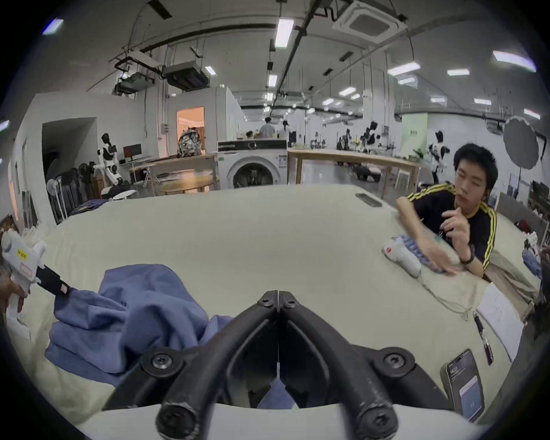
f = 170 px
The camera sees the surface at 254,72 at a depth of 5.858 m.
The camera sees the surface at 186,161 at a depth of 1.345 m.
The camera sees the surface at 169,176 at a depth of 4.570 m.
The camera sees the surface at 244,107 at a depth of 6.868 m.
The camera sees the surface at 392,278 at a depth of 0.293 m.
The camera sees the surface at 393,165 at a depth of 1.453 m.
